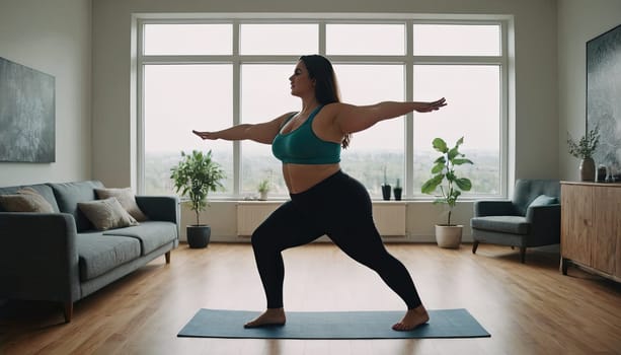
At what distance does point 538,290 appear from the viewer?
371 centimetres

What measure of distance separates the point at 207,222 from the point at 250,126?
361 cm

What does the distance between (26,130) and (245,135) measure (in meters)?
2.84

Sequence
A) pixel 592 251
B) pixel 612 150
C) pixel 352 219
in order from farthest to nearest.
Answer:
1. pixel 612 150
2. pixel 592 251
3. pixel 352 219

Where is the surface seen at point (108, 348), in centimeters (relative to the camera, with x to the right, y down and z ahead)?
(-101, 85, 243)

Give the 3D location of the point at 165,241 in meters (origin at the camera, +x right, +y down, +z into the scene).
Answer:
(-1.35, 0.60, 4.52)

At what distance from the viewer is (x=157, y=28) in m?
6.45

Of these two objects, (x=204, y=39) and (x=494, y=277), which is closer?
(x=494, y=277)

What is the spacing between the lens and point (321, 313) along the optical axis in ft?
9.99

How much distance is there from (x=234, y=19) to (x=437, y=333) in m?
5.02

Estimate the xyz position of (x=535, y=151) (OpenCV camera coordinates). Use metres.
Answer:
(2.85, -0.33, 6.14)

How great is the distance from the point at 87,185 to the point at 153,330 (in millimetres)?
2470

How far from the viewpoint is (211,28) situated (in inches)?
253

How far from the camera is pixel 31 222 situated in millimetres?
2863

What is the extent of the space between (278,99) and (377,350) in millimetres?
4610

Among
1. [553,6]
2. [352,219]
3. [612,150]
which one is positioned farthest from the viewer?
[553,6]

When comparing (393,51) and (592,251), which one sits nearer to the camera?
(592,251)

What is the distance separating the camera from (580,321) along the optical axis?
291cm

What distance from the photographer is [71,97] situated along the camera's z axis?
557 cm

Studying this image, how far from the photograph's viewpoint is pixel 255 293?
3596 mm

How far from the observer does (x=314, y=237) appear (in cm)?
265

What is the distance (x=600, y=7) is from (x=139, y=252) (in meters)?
5.06

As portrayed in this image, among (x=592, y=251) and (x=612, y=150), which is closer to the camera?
(x=592, y=251)
